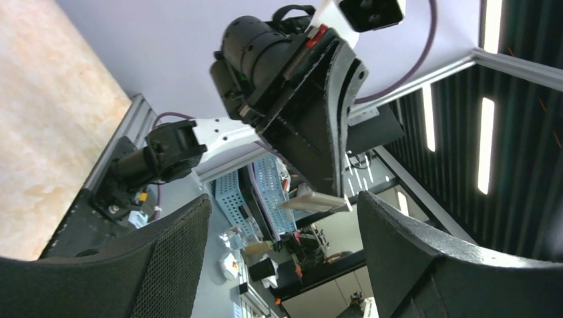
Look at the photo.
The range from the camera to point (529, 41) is 81.6 in.
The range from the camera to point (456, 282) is 2.5 in.
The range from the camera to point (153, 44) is 26.2 in.
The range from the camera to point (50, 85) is 17.2 in.
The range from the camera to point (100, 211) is 16.4 in.
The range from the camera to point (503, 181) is 108.5 in.
